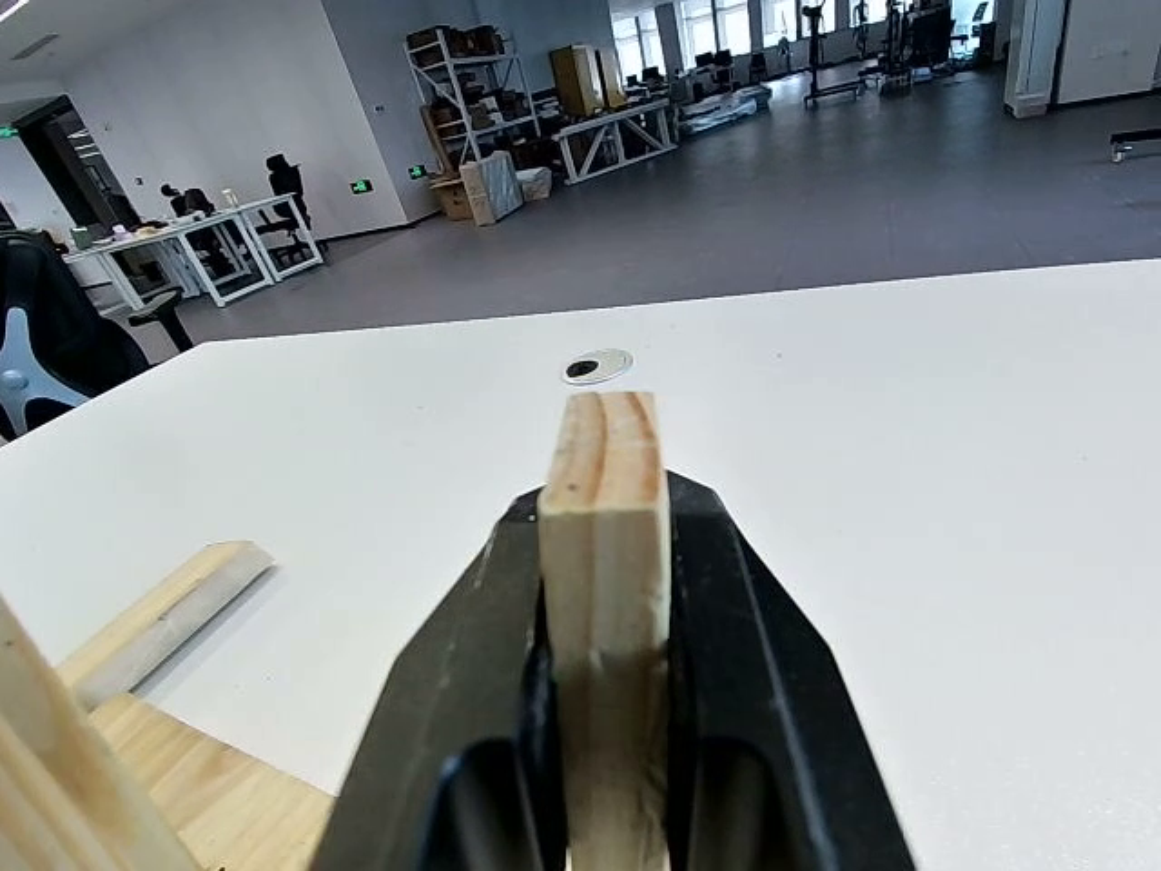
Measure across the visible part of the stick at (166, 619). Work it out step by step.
Physical span ≈ 3.0 cm
Endpoints: (147, 596), (184, 641)
Span in pixels = sqrt((184 - 147)^2 + (641 - 596)^2) = 58 px
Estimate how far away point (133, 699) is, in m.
0.21
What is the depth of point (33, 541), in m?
0.42
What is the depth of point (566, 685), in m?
0.06
